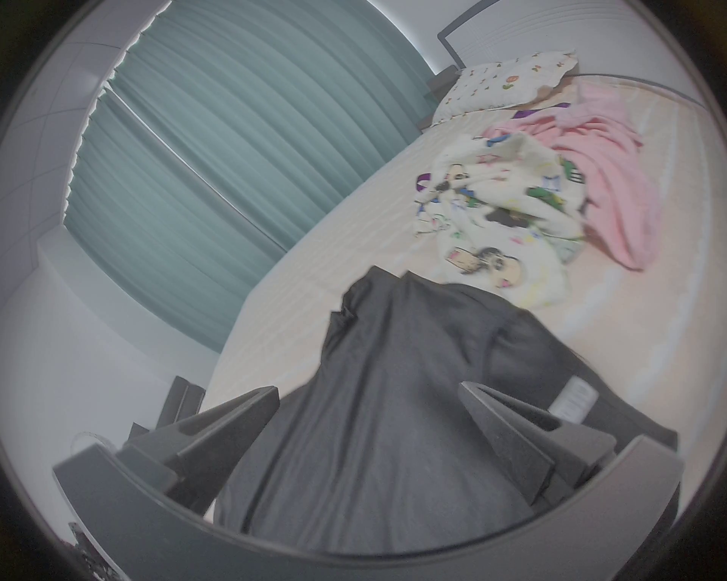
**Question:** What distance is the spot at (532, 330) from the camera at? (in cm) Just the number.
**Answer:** 11.9

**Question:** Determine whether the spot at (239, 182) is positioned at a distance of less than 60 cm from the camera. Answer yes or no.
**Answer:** no

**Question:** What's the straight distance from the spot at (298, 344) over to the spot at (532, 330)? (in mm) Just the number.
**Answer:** 366

